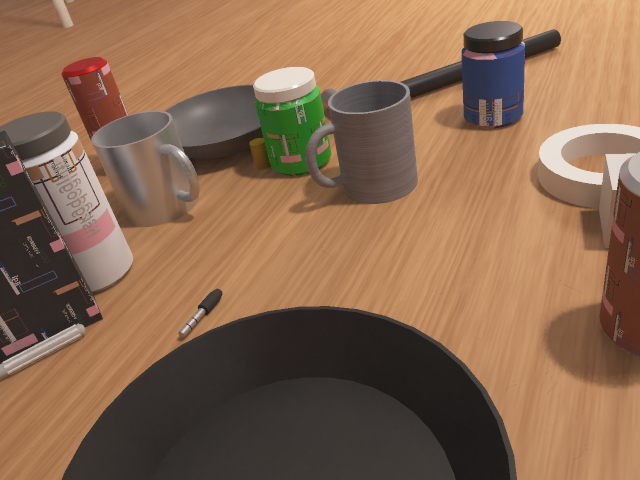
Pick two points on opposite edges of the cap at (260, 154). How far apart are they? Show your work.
True span ≈ 3.5 cm
Opposite edges: (256, 139), (264, 169)
Apparent span = √((264 − 256)² + (169 − 139)²) = 31 px
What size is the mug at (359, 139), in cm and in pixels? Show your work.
True span ≈ 11.9 cm
Opposite edges: (354, 84), (365, 203)
Apparent span = √((365 − 354)² + (203 − 84)²) = 120 px
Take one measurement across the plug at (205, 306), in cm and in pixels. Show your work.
True span ≈ 5.2 cm
Opposite edges: (180, 336), (220, 290)
Apparent span = √((220 − 180)² + (336 − 290)²) = 61 px
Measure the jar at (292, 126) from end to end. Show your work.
True span ≈ 11.4 cm
Opposite edges: (281, 69), (302, 174)
Apparent span = √((302 − 281)² + (174 − 69)²) = 107 px
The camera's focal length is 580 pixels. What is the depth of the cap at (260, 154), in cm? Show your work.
Depth = focal length × true span / apparent span = 580 × 3.5 / 31 = 65.5 cm
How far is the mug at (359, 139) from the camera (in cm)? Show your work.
Depth = focal length × true span / apparent span = 580 × 11.9 / 120 = 57.5 cm
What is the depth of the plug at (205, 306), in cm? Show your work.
Depth = focal length × true span / apparent span = 580 × 5.2 / 61 = 49.4 cm
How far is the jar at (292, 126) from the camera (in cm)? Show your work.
Depth = focal length × true span / apparent span = 580 × 11.4 / 107 = 61.8 cm
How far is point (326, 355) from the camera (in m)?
0.39
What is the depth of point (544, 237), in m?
0.48
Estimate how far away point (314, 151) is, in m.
0.54
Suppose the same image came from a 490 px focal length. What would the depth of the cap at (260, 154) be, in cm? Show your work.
Depth = focal length × true span / apparent span = 490 × 3.5 / 31 = 55.3 cm
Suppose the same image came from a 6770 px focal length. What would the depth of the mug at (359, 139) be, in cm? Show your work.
Depth = focal length × true span / apparent span = 6770 × 11.9 / 120 = 671.4 cm
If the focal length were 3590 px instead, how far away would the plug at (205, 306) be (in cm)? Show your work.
Depth = focal length × true span / apparent span = 3590 × 5.2 / 61 = 306.0 cm
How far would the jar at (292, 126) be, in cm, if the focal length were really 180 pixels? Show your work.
Depth = focal length × true span / apparent span = 180 × 11.4 / 107 = 19.2 cm
